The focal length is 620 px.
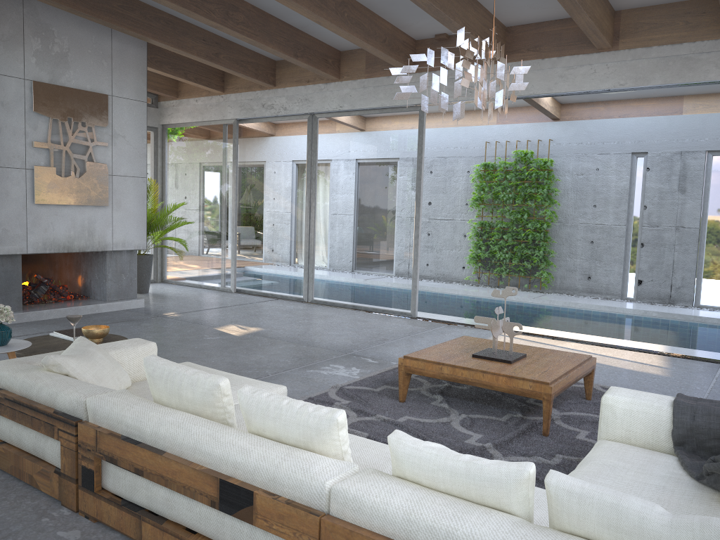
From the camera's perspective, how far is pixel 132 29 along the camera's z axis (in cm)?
714

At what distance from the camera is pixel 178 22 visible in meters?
7.64

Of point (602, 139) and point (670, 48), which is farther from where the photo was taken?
point (602, 139)

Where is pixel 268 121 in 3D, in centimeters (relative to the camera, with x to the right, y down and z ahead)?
(-138, -225, 946)

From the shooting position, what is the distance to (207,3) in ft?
21.4

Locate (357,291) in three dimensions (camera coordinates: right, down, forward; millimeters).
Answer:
(-34, 299, 8698)

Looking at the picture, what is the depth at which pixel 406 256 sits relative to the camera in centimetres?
821

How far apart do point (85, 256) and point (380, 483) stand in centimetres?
730

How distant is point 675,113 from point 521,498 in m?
10.0

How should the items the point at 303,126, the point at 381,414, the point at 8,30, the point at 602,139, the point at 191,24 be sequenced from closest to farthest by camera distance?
the point at 381,414 < the point at 8,30 < the point at 191,24 < the point at 303,126 < the point at 602,139

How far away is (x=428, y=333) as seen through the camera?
715 centimetres

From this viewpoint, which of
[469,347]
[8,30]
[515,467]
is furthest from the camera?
[8,30]

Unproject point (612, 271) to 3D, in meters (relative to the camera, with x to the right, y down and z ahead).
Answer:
(4.32, 0.03, 10.68)

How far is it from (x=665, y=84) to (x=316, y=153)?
460cm

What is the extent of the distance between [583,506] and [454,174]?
36.0 ft

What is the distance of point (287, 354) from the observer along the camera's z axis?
589 cm

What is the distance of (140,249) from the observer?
26.8 ft

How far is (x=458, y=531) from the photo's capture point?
172 centimetres

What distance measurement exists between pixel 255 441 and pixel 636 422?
1.88 m

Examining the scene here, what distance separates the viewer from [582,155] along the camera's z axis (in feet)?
35.6

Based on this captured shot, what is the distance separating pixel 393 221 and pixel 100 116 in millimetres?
3856

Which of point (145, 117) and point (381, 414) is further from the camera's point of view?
point (145, 117)

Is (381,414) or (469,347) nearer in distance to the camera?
(381,414)
